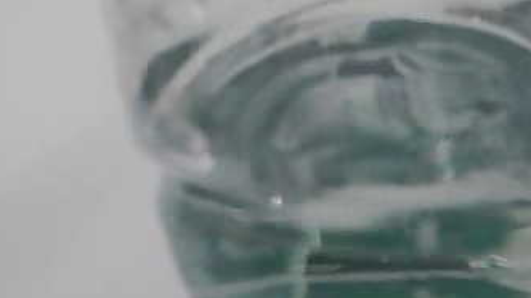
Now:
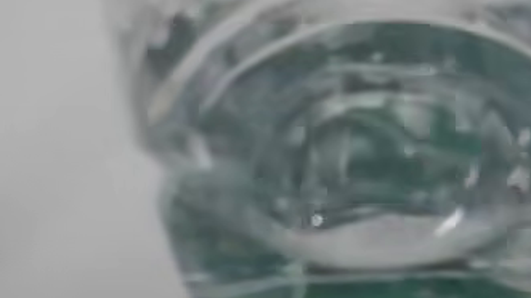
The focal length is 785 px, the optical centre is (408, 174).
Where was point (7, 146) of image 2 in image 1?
[40, 160]
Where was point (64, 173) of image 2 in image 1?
[98, 187]
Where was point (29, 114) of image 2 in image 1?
[65, 126]
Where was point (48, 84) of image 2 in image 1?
[88, 95]
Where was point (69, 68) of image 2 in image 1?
[110, 78]
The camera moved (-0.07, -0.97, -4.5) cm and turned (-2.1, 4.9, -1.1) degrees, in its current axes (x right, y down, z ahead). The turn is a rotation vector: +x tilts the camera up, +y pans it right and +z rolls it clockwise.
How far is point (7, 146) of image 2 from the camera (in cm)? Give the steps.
Match in image 1: (40, 160)
Lens distortion: small
With the camera's turn undone = (40, 160) rotated by (2.1, -4.9, 1.1) degrees = (-46, 122)
Parallax in x = -46 - 7 = -53 px
Pixels from centre = -46 - 408 = -454 px
Depth = (focal length · move right - pixels from centre · move ahead) / parallax = (785 · (-0.07) - (-454) · (-4.5)) / (-53) = (-54.95 - 2043) / (-53) = -2097.95 / (-53) = 39.6 cm
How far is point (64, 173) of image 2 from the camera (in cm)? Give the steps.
Match in image 1: (98, 187)
Lens distortion: small
With the camera's turn undone = (98, 187) rotated by (2.1, -4.9, 1.1) degrees = (17, 151)
Parallax in x = 17 - 64 = -47 px
Pixels from centre = 17 - 408 = -391 px
Depth = (focal length · move right - pixels from centre · move ahead) / parallax = (785 · (-0.07) - (-391) · (-4.5)) / (-47) = (-54.95 - 1759.5) / (-47) = -1814.45 / (-47) = 38.6 cm
